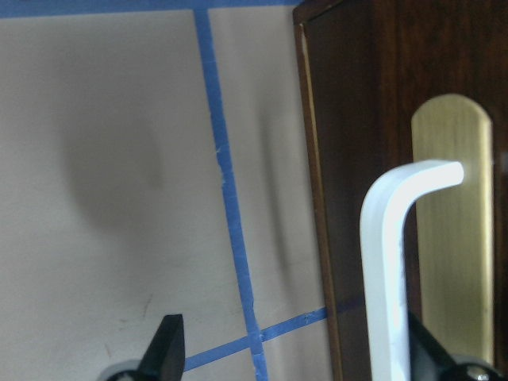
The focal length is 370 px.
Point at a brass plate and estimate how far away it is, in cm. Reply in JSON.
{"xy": [453, 237], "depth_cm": 14.3}
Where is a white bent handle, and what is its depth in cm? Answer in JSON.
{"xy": [384, 270], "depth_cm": 13.5}
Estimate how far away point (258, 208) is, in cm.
26.7
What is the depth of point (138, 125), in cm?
23.1
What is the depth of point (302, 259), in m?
0.286
